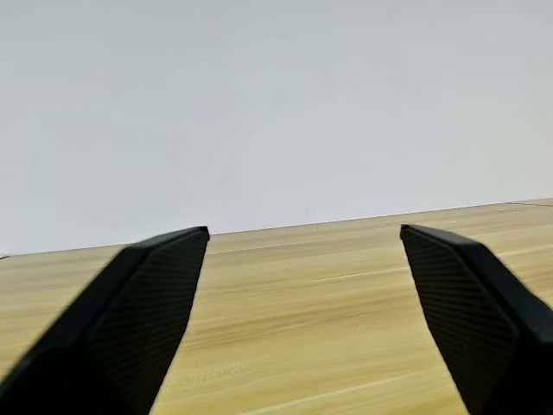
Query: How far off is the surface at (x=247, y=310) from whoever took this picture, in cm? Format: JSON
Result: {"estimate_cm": 31.5}
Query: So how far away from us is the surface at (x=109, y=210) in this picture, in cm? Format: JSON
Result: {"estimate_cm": 56.9}
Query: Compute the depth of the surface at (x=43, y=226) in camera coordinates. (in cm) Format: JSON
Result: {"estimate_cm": 56.0}
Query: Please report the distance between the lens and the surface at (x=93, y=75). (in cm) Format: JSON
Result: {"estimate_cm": 50.7}
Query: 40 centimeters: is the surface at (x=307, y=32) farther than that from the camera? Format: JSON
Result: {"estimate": true}
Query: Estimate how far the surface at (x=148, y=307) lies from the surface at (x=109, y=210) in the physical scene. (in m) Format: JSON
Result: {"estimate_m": 0.611}
